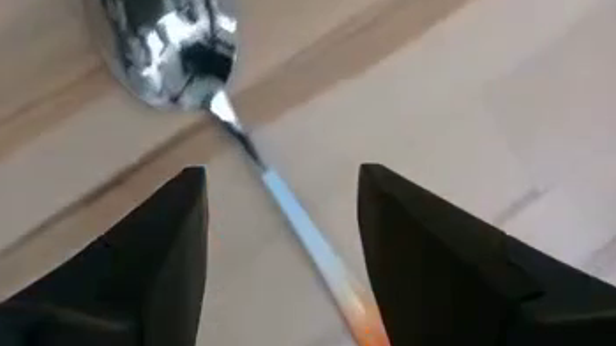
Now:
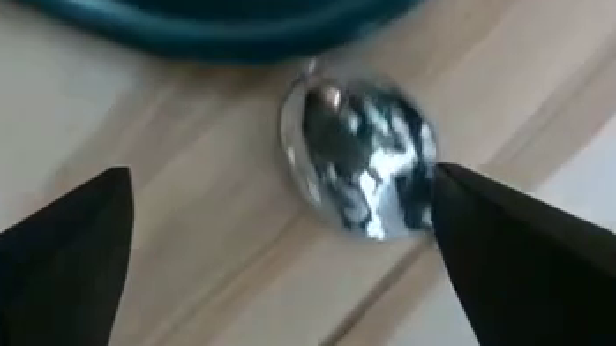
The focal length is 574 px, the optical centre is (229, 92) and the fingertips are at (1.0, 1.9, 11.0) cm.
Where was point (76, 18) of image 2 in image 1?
out of view
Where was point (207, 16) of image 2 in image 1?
out of view
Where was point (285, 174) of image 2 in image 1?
[90, 29]
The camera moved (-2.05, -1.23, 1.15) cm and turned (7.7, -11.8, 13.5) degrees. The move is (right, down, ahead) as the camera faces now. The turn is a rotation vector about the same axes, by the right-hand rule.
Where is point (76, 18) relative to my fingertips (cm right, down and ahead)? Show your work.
Match in image 1: out of view, so can't triangulate
Depth by eye ≈ 14.1 cm
Right of the camera = (x - centre x) × depth / focal length = (76 - 229) × 14.1 / 574 = -3.8 cm
Down from the camera = (y - centre y) × depth / focal length = (18 - 92) × 14.1 / 574 = -1.8 cm
From the fingertips = (right, down, depth) - fingertips = (-3.8, -1.8, 14.1) - (1.0, 1.9, 11.0) = (-4.8, -3.7, 3.1) cm
Between the fingers? no
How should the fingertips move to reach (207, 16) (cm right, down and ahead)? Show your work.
Match in image 1: out of view, so can't triangulate
Depth by eye ≈ 14.6 cm
Right of the camera = (x - centre x) × depth / focal length = (207 - 229) × 14.6 / 574 = -0.6 cm
Down from the camera = (y - centre y) × depth / focal length = (16 - 92) × 14.6 / 574 = -1.9 cm
From the fingertips = (right, down, depth) - fingertips = (-0.6, -1.9, 14.6) - (1.0, 1.9, 11.0) = (-1.6, -3.8, 3.6) cm
Between the fingers? no
